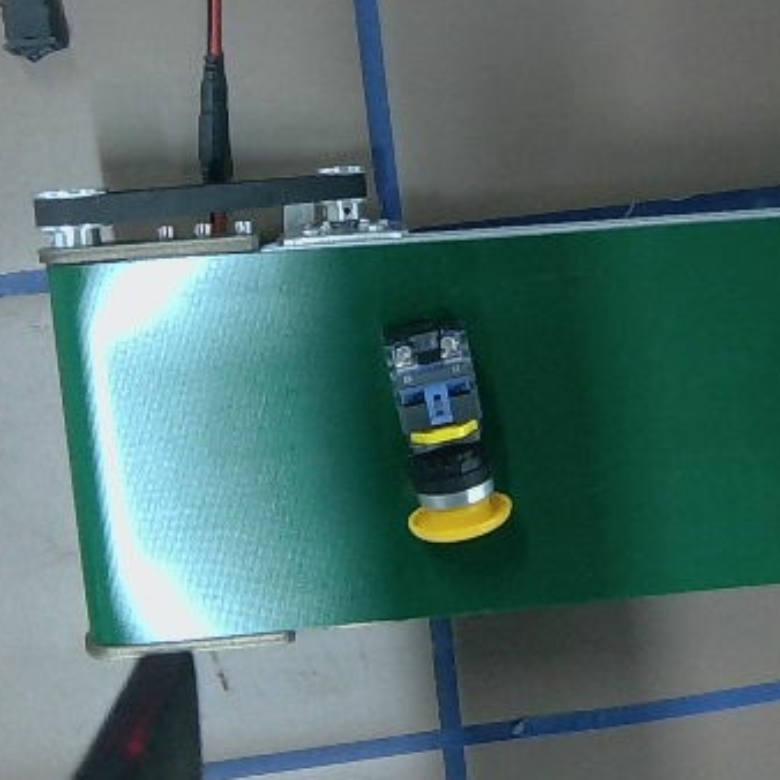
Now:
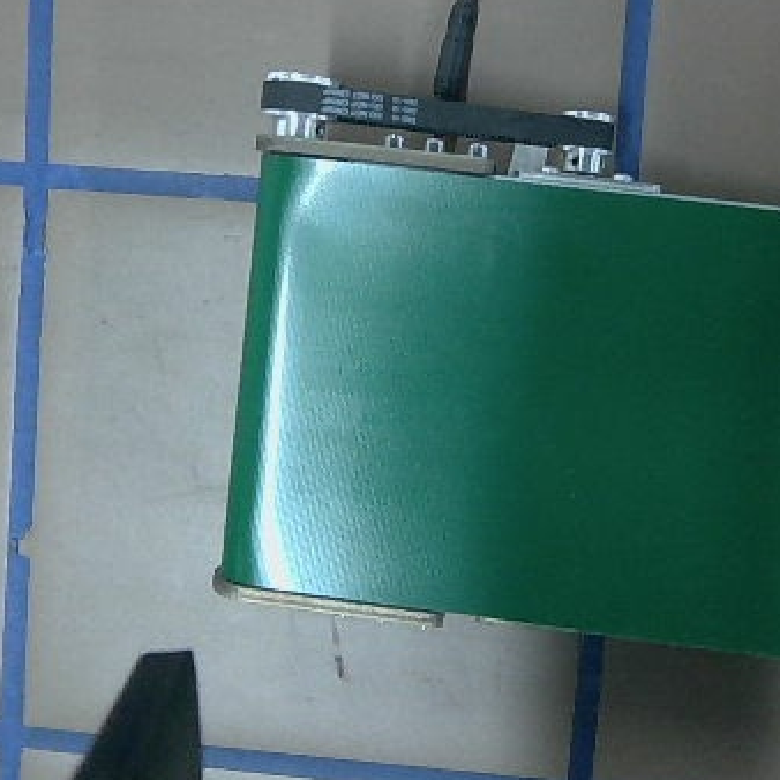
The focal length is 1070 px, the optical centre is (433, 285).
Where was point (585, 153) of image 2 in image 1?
[343, 204]
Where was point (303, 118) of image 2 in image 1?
[77, 230]
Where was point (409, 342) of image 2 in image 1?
[217, 408]
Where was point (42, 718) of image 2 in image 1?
out of view
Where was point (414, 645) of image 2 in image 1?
[283, 648]
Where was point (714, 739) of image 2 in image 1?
[556, 665]
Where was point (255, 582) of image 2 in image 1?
[124, 641]
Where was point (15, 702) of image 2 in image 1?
out of view
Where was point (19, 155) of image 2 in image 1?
out of view
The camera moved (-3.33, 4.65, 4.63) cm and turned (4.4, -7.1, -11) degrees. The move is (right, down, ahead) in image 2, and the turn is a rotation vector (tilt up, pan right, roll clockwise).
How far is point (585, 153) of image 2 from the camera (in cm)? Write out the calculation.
Match in image 1: (343, 204)
Lens distortion: small
Without the rotation = (343, 204) rotated by (-4.4, 7.1, 11) degrees = (484, 283)
Shift in y = 283 − 153 = 130 px
Pixels from centre = 283 − 285 = -2 px
Depth = (focal length × move down − pixels from centre × move ahead) / shift = (1070 × 4.65 − (-2) × 4.63) / 130 = (4975.5 − (-9.26)) / 130 = 4984.76 / 130 = 38.3 cm
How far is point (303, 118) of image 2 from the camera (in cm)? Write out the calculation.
Match in image 1: (77, 230)
Lens distortion: small
Without the rotation = (77, 230) rotated by (-4.4, 7.1, 11) degrees = (228, 260)
Shift in y = 260 − 118 = 142 px
Pixels from centre = 260 − 285 = -25 px
Depth = (focal length × move down − pixels from centre × move ahead) / shift = (1070 × 4.65 − (-25) × 4.63) / 142 = (4975.5 − (-115.75)) / 142 = 5091.25 / 142 = 35.9 cm
